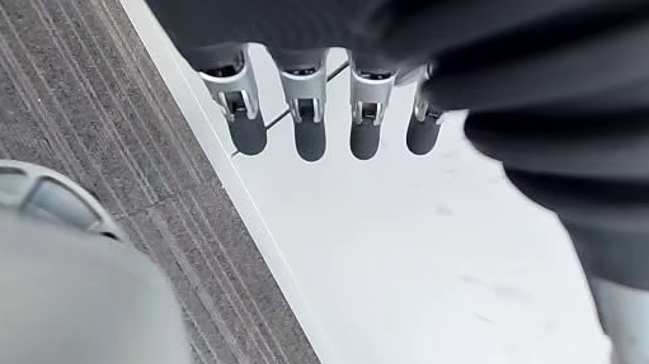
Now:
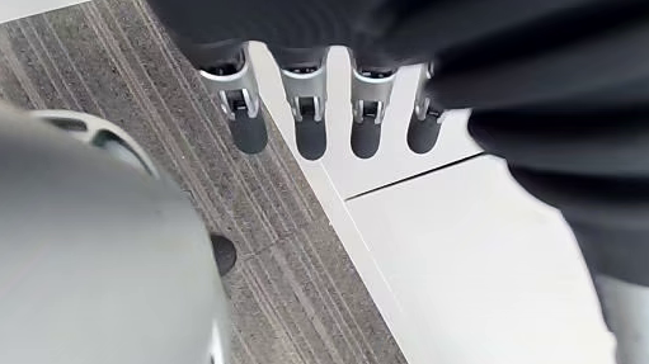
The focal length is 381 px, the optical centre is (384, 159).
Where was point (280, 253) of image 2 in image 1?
[159, 215]
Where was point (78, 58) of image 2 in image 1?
out of view
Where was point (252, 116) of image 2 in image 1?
on the gripper
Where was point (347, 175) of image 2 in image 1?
hidden
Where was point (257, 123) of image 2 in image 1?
on the gripper
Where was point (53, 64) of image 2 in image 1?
out of view
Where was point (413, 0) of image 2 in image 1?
on the gripper
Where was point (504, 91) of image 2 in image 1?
on the gripper
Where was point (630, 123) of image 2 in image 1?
on the gripper
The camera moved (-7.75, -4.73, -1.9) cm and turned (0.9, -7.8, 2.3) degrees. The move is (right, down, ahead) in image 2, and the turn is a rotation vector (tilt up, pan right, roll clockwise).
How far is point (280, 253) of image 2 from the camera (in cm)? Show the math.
In image 1: (159, 215)
Lens distortion: small
With the camera's turn undone = (159, 215) rotated by (-0.9, 7.8, -2.3) degrees = (226, 225)
Disparity in x = 226 - 280 = -54 px
Pixels from centre = 226 - 384 = -158 px
Depth = (focal length * move right - pixels from centre * move ahead) / disparity = (381 * (-7.75) - (-158) * (-1.9)) / (-54) = (-2952.75 - 300.2) / (-54) = -3252.95 / (-54) = 60.2 cm
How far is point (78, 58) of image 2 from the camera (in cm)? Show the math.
In image 1: out of view, so can't triangulate
Depth by eye ~ 51.4 cm
